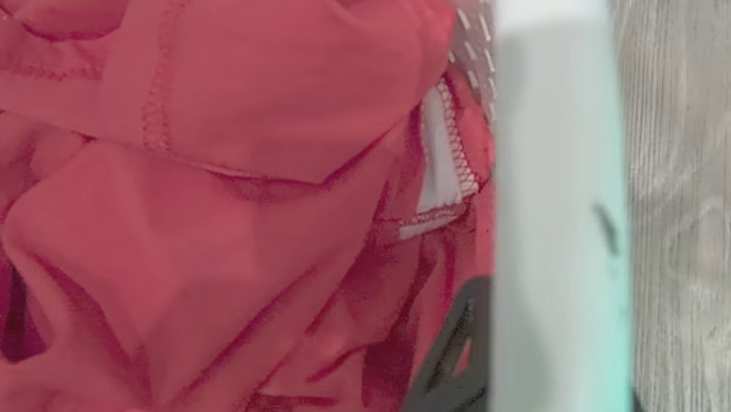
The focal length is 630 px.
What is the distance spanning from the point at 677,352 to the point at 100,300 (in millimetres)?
205

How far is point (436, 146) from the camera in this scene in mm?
161

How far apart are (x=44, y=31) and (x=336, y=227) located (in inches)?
3.38

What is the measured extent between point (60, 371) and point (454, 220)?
0.334 feet

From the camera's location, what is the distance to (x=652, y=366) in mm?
242

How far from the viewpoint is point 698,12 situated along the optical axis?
0.256 meters

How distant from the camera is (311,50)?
0.421ft

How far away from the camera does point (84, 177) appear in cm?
16.1

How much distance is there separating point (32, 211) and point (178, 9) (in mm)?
67

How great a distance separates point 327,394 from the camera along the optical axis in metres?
0.168

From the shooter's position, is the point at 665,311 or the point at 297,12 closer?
the point at 297,12

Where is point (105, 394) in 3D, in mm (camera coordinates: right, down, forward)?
(-63, 46, 174)

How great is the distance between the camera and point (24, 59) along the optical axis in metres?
0.172

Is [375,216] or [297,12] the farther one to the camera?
[375,216]

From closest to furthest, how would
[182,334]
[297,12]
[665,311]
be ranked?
[297,12] < [182,334] < [665,311]

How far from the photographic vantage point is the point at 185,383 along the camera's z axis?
0.167m

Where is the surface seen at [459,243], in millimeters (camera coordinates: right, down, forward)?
(26, 11, 177)

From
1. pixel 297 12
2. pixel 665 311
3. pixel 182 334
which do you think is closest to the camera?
pixel 297 12

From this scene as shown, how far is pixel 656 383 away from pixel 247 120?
197 mm

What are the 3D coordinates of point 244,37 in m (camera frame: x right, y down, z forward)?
(-0.023, -0.032, 0.128)

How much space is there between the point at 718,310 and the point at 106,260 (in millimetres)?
217

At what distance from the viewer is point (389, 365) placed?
0.572 feet
